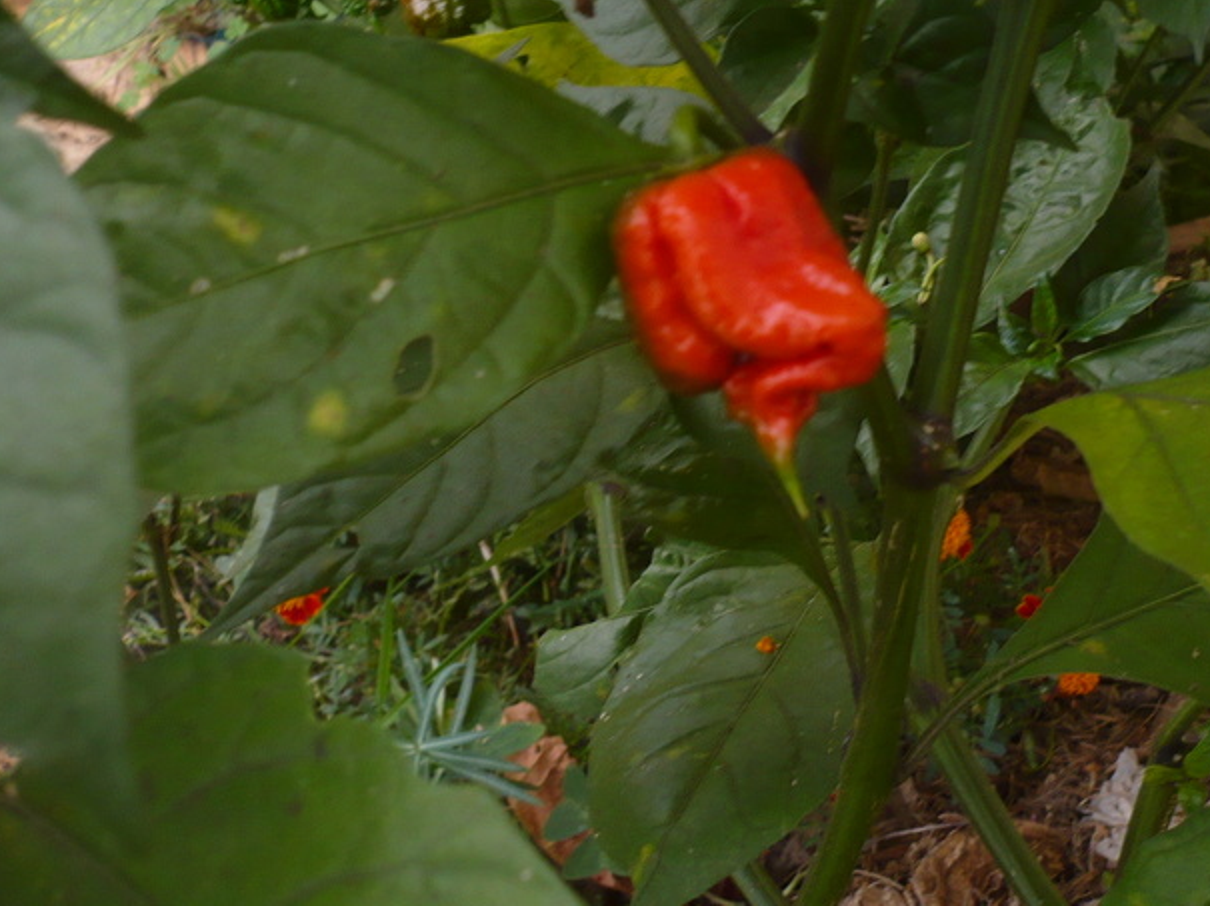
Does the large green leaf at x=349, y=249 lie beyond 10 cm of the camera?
Yes
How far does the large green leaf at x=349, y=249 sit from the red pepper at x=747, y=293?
The distance is about 5.7 cm.
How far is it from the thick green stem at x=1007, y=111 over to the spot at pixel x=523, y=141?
About 9.5 cm apart.
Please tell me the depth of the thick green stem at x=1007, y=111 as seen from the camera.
Roughly 33.8 cm.
